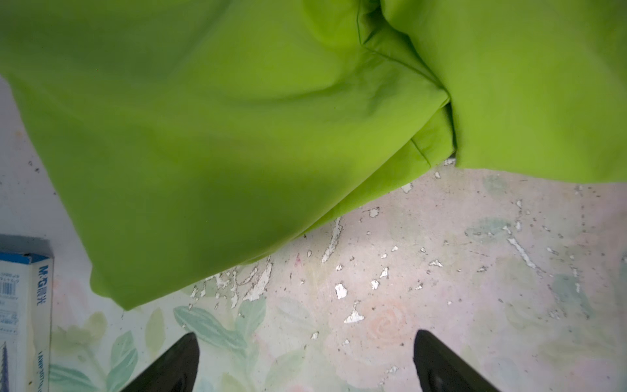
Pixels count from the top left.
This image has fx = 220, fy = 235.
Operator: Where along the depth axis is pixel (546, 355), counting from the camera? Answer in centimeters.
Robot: It's roughly 19.0 centimeters from the lens.
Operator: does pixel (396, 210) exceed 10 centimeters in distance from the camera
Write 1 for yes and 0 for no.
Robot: 1
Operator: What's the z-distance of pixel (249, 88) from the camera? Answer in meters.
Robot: Estimated at 0.141 meters.
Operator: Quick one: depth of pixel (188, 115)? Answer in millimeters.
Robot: It's roughly 141 millimeters from the lens.
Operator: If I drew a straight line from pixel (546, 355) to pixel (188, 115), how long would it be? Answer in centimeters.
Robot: ~33.6 centimeters
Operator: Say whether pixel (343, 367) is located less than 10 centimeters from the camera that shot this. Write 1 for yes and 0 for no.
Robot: 0
